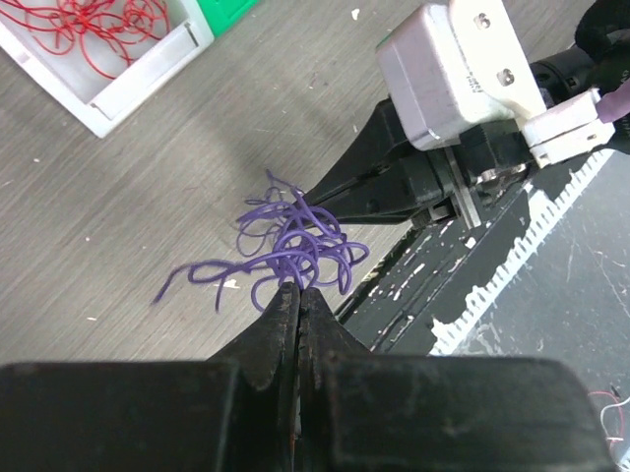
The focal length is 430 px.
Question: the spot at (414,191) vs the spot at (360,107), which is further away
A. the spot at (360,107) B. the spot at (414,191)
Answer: A

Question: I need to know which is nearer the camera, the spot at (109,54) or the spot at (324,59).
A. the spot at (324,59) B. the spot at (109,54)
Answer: B

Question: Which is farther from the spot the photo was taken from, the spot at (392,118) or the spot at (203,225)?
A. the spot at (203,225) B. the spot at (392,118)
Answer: A

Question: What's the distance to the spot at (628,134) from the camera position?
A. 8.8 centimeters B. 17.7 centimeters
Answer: B

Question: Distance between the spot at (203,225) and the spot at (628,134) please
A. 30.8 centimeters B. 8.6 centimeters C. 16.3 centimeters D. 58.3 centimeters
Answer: A

